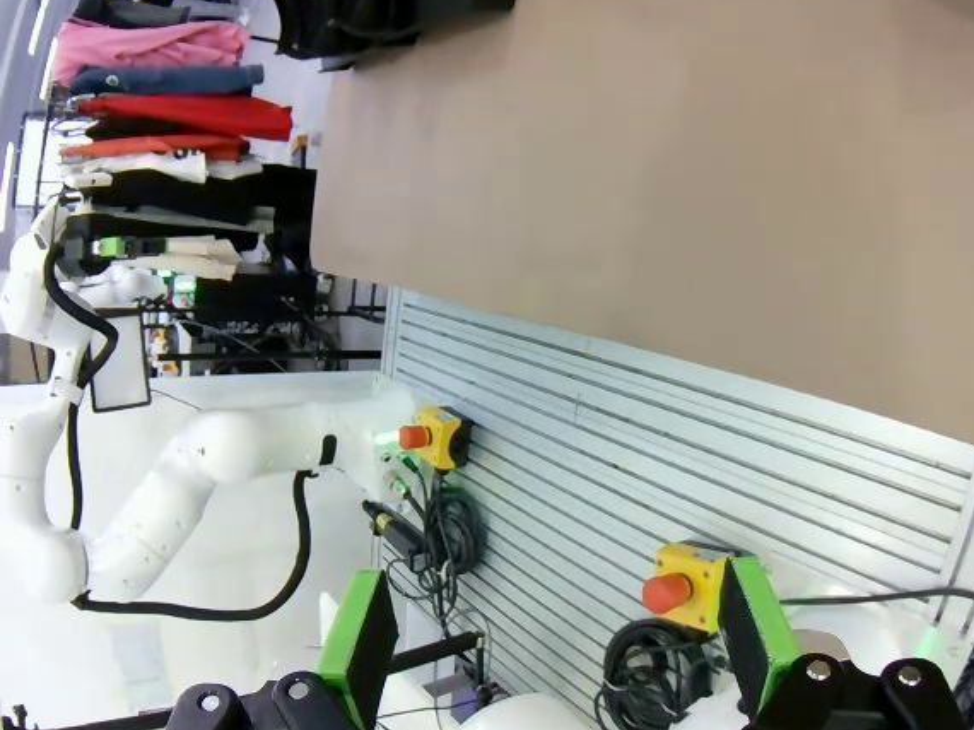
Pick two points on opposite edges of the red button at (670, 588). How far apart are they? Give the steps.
True span ≈ 4.8 cm
Edge pixels: (644, 602), (687, 581)
Apparent span = √((687 - 644)² + (602 - 581)²) = 48 px
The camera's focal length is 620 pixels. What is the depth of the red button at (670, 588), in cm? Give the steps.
Depth = focal length · true span / apparent span = 620 · 4.8 / 48 = 62.0 cm
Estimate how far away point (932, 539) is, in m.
0.47
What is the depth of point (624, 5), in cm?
51.6
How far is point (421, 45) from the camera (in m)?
0.78
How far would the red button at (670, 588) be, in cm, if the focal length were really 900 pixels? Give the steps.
Depth = focal length · true span / apparent span = 900 · 4.8 / 48 = 90.0 cm
